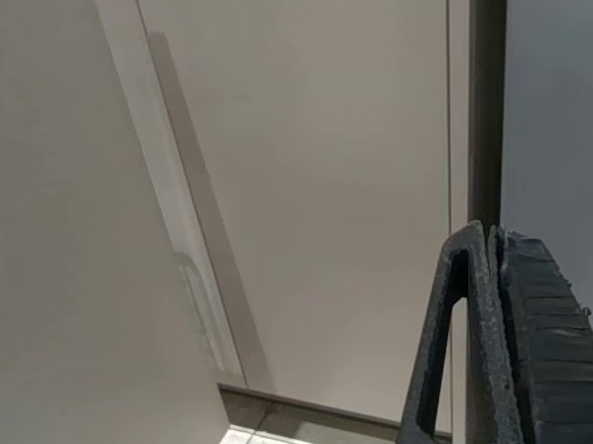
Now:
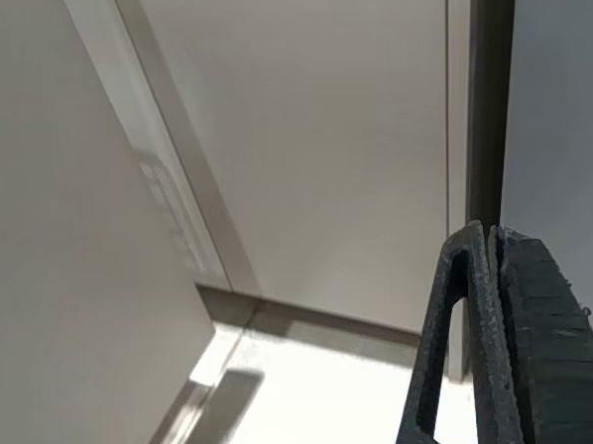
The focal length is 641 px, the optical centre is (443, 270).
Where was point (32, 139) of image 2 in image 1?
[94, 232]
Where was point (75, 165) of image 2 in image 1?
[126, 257]
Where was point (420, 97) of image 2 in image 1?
[426, 201]
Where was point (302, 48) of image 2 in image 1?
[326, 161]
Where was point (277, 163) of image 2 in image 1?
[298, 263]
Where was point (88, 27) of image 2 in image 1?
[145, 147]
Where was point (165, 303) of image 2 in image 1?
[187, 393]
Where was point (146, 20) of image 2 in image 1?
[195, 140]
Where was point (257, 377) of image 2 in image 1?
out of view
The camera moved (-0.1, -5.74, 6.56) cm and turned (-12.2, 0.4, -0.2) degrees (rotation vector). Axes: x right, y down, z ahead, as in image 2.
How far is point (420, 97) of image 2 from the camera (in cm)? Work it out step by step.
Match in image 1: (426, 201)
Lens distortion: small
Corrected for the turn = (426, 201) rotated by (12.2, -0.4, 0.2) degrees = (421, 57)
Shift in y = 57 − 97 = -40 px
Pixels from centre = 57 − 270 = -213 px
Depth = (focal length × move down − pixels from centre × move ahead) / shift = (641 × (-5.74) − (-213) × 6.56) / (-40) = (-3679.34 − (-1397.28)) / (-40) = -2282.06 / (-40) = 57.1 cm
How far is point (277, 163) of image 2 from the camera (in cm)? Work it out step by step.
Match in image 1: (298, 263)
Lens distortion: small
Corrected for the turn = (298, 263) rotated by (12.2, -0.4, 0.2) degrees = (290, 123)
Shift in y = 123 − 163 = -40 px
Pixels from centre = 123 − 270 = -147 px
Depth = (focal length × move down − pixels from centre × move ahead) / shift = (641 × (-5.74) − (-147) × 6.56) / (-40) = (-3679.34 − (-964.32)) / (-40) = -2715.02 / (-40) = 67.9 cm
